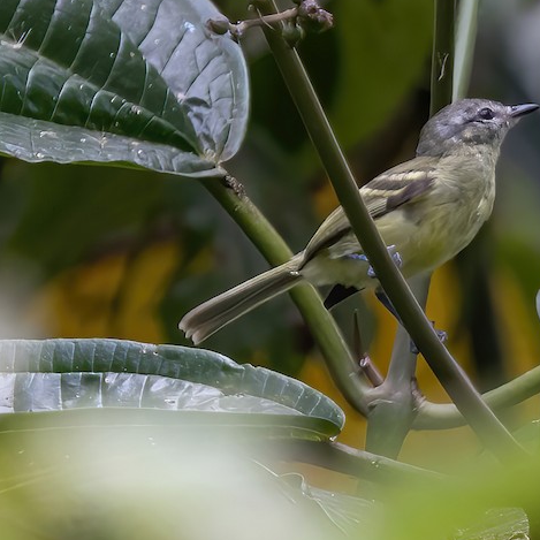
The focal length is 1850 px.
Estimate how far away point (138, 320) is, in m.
0.538
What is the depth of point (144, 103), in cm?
39.8
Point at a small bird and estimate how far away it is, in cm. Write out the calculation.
Position in the image: (400, 212)
Endpoints: (195, 342), (534, 107)
Apparent size = sqrt((534 - 195)^2 + (342 - 107)^2) = 412 px
Actual size: about 11.9 cm
Depth = focal length * actual size / apparent size = 1850 * 11.9 / 412 = 53.4 cm
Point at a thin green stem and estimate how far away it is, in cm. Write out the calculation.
Position in the image: (298, 294)
Endpoints: (221, 177), (367, 410)
Apparent size = sqrt((367 - 221)^2 + (410 - 177)^2) = 275 px
Actual size: about 6.2 cm
Depth = focal length * actual size / apparent size = 1850 * 6.2 / 275 = 41.7 cm
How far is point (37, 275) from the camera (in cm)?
52.2
